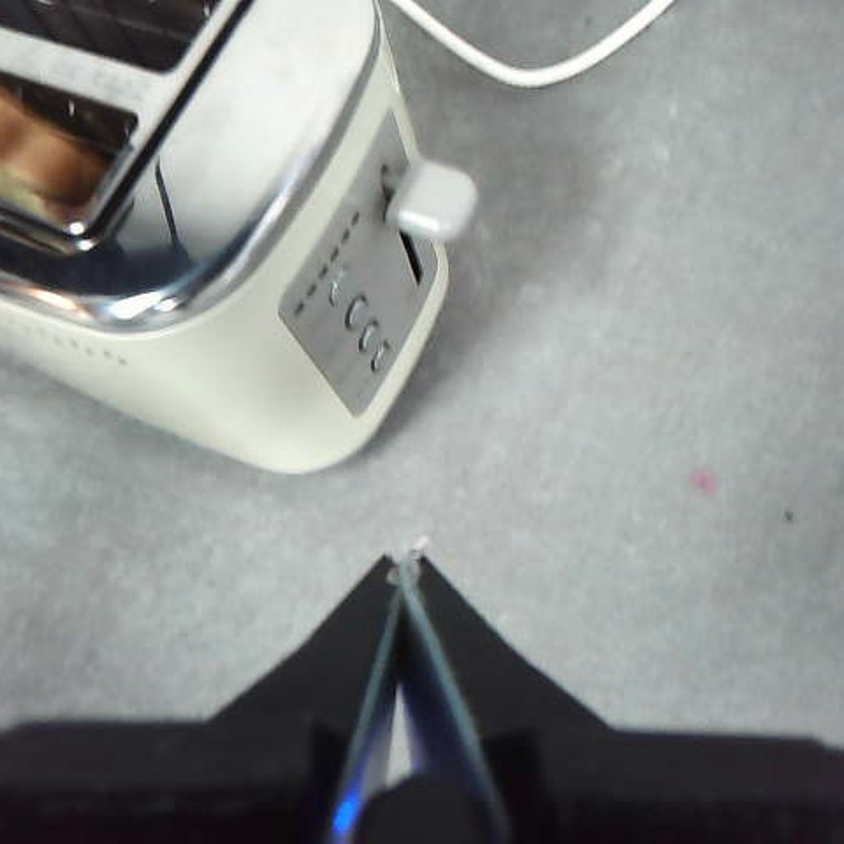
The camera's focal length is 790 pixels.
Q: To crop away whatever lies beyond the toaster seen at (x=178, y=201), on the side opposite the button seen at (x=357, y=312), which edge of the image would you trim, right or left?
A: Left.
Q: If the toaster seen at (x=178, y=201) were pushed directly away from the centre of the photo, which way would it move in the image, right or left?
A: Left.
